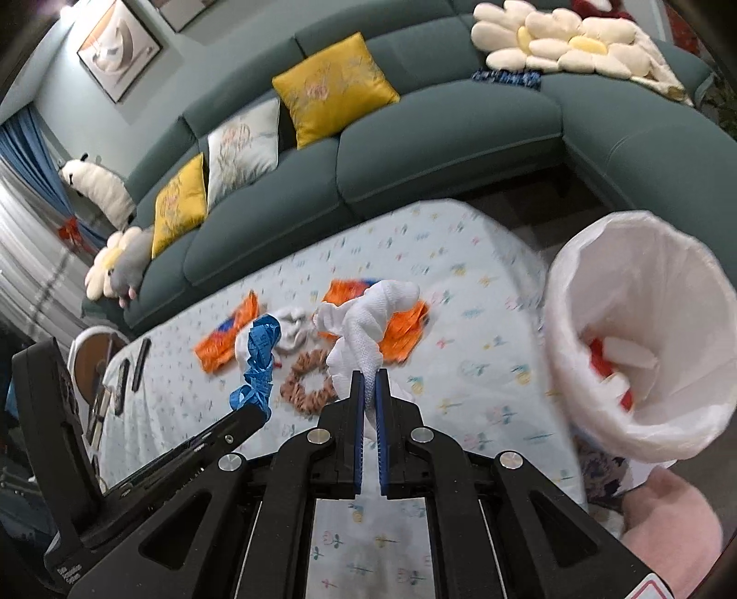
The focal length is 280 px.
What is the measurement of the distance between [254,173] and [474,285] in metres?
0.98

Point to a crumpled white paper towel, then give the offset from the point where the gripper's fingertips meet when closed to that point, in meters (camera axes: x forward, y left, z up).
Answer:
(369,323), offset (0.013, 0.002, 0.030)

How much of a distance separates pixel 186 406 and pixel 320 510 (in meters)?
0.31

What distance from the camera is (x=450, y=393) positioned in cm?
24.0

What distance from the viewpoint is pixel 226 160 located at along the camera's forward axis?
94.6 centimetres

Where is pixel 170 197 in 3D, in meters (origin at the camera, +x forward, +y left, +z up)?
(1.089, 0.997, 0.561)

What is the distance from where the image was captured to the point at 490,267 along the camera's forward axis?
289 millimetres

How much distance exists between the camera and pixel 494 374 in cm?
22.9

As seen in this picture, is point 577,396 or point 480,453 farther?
point 480,453

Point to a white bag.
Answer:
[645,349]

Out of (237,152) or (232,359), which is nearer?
(232,359)

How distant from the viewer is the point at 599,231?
8.38 inches

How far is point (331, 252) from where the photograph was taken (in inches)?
16.72

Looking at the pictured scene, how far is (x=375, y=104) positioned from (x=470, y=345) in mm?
962

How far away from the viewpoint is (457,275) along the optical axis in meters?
0.30

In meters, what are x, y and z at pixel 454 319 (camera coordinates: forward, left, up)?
(0.278, -0.084, -0.009)

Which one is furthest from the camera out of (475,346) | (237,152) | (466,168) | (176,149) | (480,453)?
(176,149)

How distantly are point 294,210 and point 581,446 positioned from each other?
0.84 meters

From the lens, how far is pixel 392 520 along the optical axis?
0.20 meters
